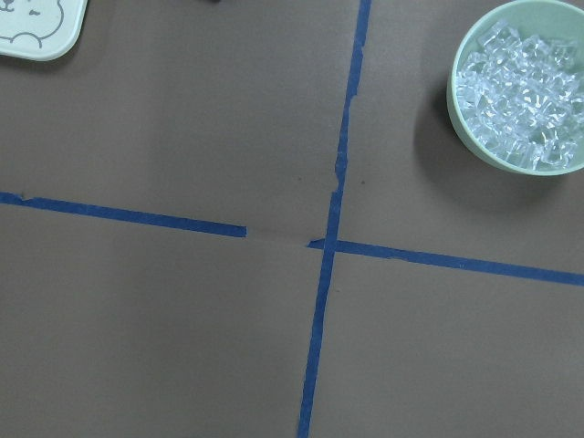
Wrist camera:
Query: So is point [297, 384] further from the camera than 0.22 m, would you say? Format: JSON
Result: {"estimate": true}
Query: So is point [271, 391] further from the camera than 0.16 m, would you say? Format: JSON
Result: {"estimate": true}
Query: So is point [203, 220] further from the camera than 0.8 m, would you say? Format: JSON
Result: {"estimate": false}
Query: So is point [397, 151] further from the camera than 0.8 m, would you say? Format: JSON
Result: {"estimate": false}
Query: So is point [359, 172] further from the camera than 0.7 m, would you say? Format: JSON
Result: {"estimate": false}
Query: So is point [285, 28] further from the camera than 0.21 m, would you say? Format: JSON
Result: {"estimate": true}
